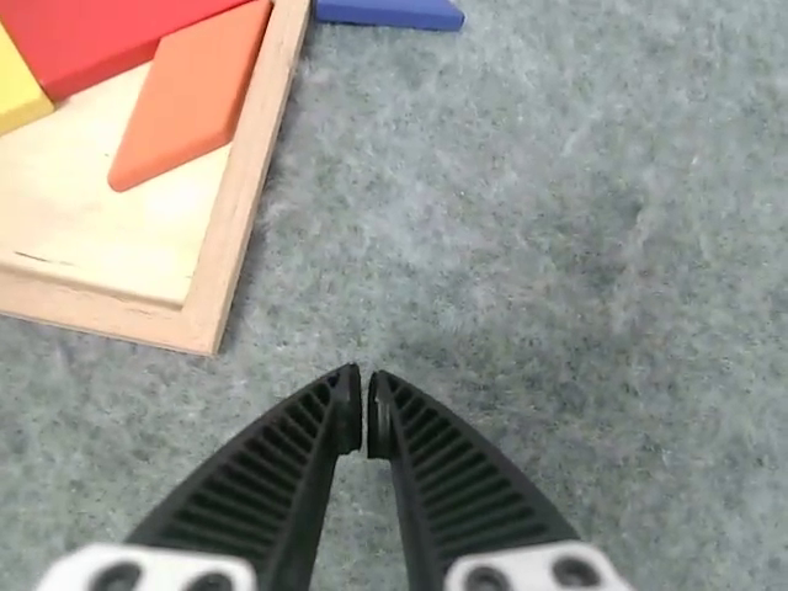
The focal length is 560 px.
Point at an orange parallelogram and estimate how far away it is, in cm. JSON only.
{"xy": [191, 94], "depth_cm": 16.4}
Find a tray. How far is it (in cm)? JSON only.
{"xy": [233, 241], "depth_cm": 15.7}
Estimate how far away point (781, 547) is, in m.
0.164
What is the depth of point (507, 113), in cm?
18.5
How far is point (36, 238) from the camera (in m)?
0.157
